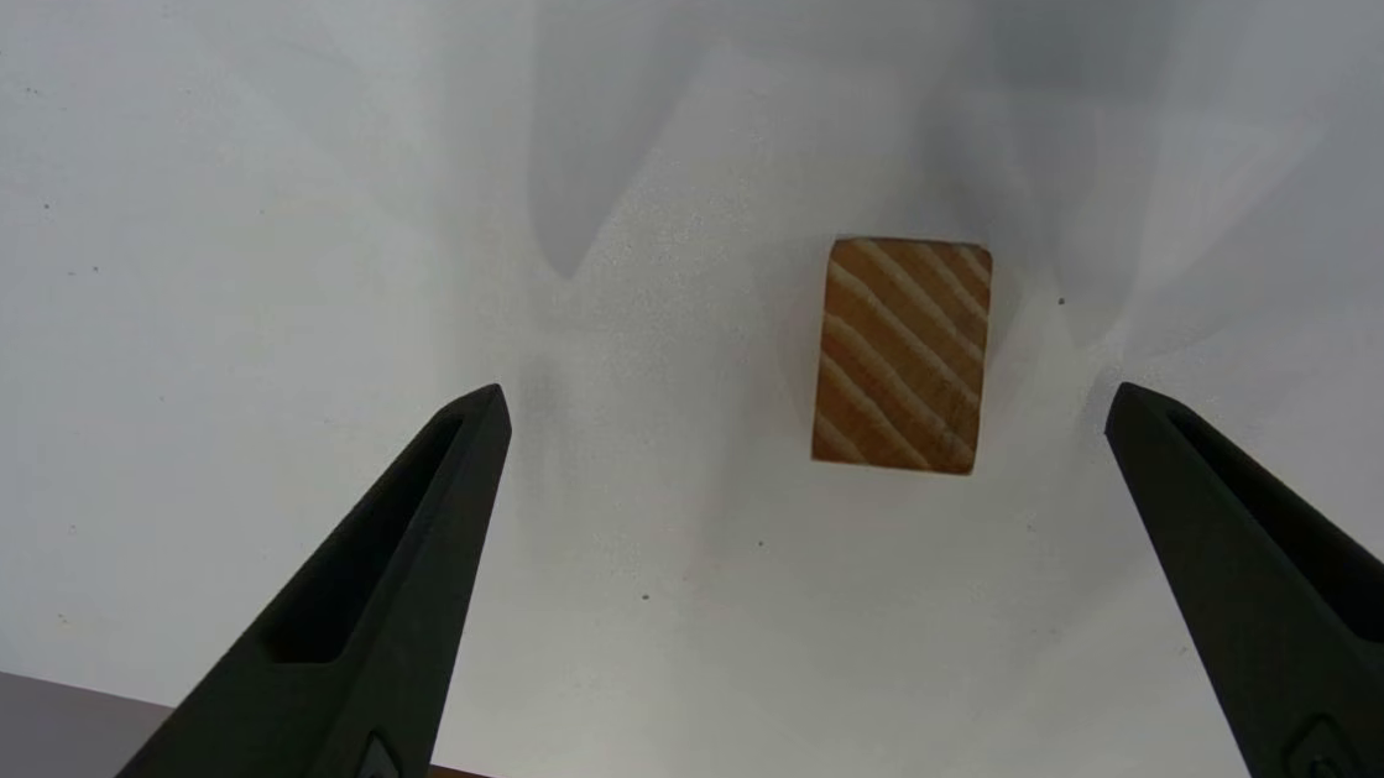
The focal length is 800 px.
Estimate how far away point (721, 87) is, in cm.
11.1
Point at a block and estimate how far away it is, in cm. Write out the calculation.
Location: (905, 308)
Endpoints: (892, 467), (912, 240)
Size in the image = √((912 - 892)² + (467 - 240)²) = 228 px
Actual size ≈ 3.6 cm
Distance from the camera = focal length · actual size / size in the image = 800 · 3.6 / 228 = 12.6 cm
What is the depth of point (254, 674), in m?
0.072
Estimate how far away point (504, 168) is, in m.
0.123
